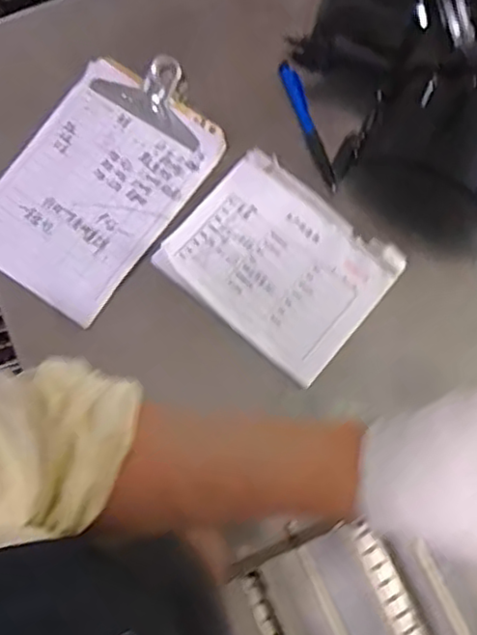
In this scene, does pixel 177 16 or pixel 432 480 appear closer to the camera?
pixel 432 480

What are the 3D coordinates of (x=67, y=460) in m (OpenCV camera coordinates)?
(-0.092, 0.077, 0.364)

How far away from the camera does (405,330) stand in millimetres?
587

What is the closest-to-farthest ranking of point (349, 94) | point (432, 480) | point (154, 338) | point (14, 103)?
point (432, 480), point (154, 338), point (349, 94), point (14, 103)

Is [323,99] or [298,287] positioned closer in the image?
[298,287]

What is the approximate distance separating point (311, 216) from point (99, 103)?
0.219m

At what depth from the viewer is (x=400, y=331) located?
586mm

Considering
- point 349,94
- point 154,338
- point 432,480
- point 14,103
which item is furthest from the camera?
point 14,103

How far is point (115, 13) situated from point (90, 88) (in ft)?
0.466

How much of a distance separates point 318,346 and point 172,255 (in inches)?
5.89

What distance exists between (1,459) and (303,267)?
0.348m

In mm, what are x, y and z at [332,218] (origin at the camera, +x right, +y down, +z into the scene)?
(85, -88, 621)

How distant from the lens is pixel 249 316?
59.4cm

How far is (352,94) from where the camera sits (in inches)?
26.34

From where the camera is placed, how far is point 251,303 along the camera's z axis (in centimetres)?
59.7

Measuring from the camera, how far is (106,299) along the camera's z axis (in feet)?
1.953

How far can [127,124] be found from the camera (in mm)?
636

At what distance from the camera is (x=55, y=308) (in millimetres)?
586

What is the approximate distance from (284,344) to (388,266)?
0.374 feet

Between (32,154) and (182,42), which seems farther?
(182,42)

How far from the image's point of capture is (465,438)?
12.88 inches

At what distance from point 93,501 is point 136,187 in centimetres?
33.4

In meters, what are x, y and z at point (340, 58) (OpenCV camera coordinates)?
(0.095, -0.241, 0.654)
